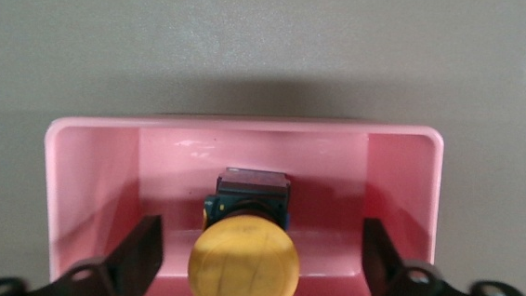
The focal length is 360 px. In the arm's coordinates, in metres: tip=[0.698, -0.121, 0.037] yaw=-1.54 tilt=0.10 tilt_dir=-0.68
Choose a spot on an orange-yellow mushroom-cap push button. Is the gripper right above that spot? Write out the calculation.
Orange-yellow mushroom-cap push button: pixel (243, 274)
Where the gripper would land: (265, 228)
Error right in the picture ≈ -0.008 m
Error up in the picture ≈ 0.001 m
Picture right, in the arm's axes = (cos(yaw), sin(yaw)) = (cos(-1.54), sin(-1.54)) = (0.031, -1.000)
Picture up, in the arm's axes = (-sin(yaw), cos(yaw)) = (1.000, 0.031)
Move = error right × picture right + error up × picture up = -0.008 × (0.031, -1.000) + 0.001 × (1.000, 0.031) = (0.001, 0.008) m
Target = tip + move = (0.698, -0.121) + (0.001, 0.008) = (0.699, -0.113) m
Distance to move = √(0.001² + 0.008²) = 0.008 m
Lined up (within 0.02 m)? 0.008 < 0.02, so yes
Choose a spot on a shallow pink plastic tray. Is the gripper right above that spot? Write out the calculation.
Shallow pink plastic tray: pixel (399, 170)
Where the gripper would land: (265, 228)
Error right in the picture ≈ 0.062 m
Error up in the picture ≈ 0.025 m
Picture right, in the arm's axes = (cos(yaw), sin(yaw)) = (cos(-1.54), sin(-1.54)) = (0.031, -1.000)
Picture up, in the arm's axes = (-sin(yaw), cos(yaw)) = (1.000, 0.031)
Move = error right × picture right + error up × picture up = 0.062 × (0.031, -1.000) + 0.025 × (1.000, 0.031) = (0.027, -0.061) m
Target = tip + move = (0.698, -0.121) + (0.027, -0.061) = (0.725, -0.182) m
Distance to move = √(0.027² + (-0.061)²) = 0.067 m
Lined up (within 0.02 m)? 0.067 ≥ 0.02, so no
